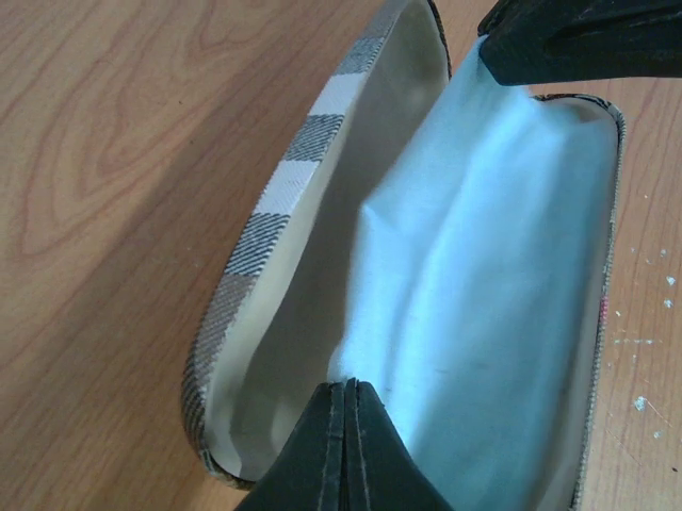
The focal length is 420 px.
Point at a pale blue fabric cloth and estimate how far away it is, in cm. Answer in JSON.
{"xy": [476, 234], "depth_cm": 13.4}
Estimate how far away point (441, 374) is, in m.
0.12
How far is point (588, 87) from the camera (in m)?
0.22
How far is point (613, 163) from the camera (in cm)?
13.2
